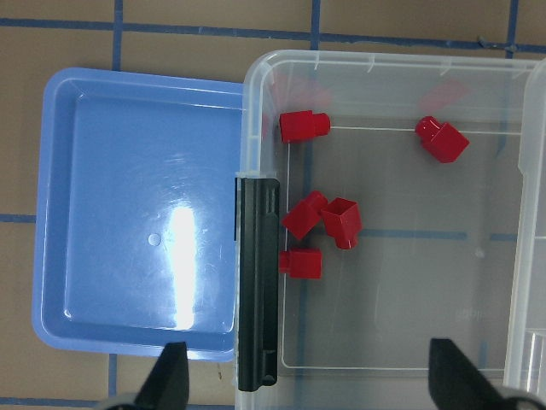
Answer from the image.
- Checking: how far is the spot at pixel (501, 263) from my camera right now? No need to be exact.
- 502 millimetres
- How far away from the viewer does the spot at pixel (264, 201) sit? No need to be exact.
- 318 millimetres
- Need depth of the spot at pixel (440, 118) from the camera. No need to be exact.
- 482 millimetres
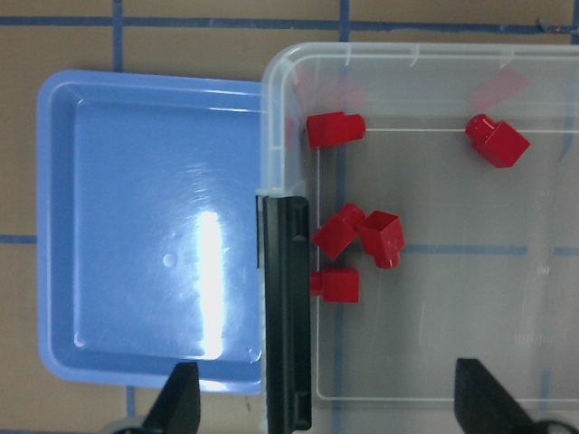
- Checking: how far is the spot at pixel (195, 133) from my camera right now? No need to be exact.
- 457 millimetres
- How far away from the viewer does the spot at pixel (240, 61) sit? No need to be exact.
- 451 millimetres
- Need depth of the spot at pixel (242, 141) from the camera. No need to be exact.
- 457 millimetres
